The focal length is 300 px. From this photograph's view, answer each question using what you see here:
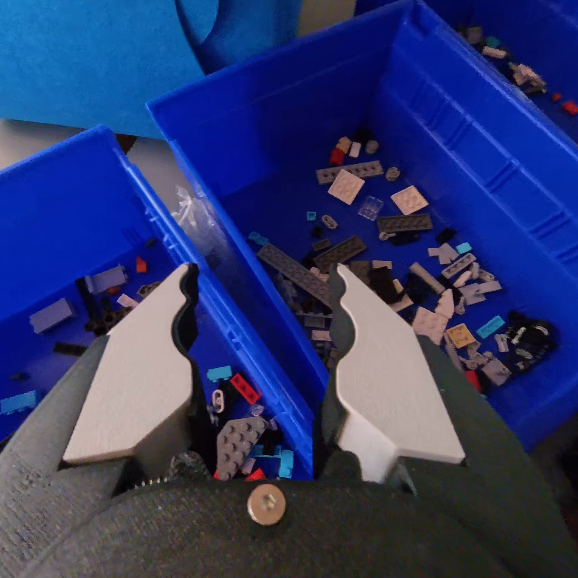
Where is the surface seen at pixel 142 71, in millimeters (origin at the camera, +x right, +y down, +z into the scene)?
(-104, -152, 212)

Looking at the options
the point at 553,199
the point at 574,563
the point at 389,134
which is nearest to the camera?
the point at 574,563

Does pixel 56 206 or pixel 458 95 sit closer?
pixel 56 206

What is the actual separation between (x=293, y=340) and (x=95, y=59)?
23.7cm

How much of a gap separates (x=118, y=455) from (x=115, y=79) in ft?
0.86

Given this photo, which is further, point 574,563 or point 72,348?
point 72,348

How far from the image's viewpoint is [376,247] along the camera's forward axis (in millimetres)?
280

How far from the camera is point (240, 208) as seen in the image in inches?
11.09

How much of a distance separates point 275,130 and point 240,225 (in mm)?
84

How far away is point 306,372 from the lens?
0.16 m

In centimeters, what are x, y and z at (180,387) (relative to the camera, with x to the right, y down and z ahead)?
(-2.7, 2.5, 7.2)

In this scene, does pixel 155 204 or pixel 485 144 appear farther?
pixel 485 144

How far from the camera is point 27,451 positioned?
0.06 meters

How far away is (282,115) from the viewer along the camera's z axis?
252mm

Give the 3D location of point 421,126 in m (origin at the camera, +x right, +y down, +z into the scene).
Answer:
(0.108, -0.135, 0.270)

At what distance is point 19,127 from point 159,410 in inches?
15.02

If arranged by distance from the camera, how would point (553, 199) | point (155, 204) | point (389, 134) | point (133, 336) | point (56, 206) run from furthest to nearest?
point (389, 134) → point (553, 199) → point (56, 206) → point (155, 204) → point (133, 336)

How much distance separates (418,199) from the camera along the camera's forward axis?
0.974 ft

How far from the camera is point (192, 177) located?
6.92 inches

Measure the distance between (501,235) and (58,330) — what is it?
14.11 inches

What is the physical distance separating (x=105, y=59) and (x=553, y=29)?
43.4cm

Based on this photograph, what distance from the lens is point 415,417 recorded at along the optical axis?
2.75 inches

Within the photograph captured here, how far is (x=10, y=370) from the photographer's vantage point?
21.3 cm
